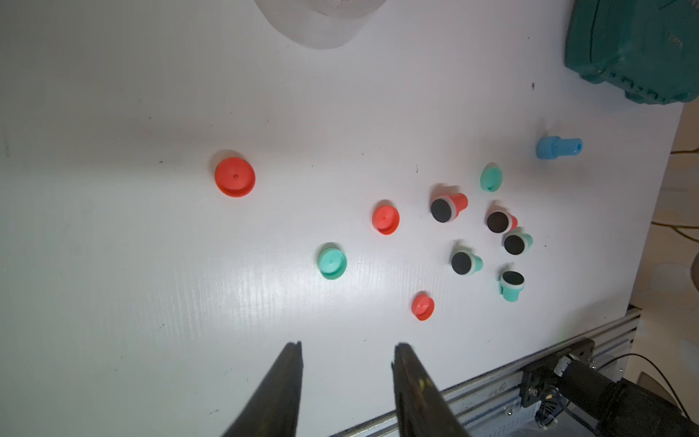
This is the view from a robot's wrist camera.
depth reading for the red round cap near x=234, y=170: 0.18 m
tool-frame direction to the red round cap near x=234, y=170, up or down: Up
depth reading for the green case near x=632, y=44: 0.25 m
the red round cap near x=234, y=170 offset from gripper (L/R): Left by 0.08 m
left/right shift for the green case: Right by 0.29 m
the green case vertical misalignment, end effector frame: Up by 0.12 m
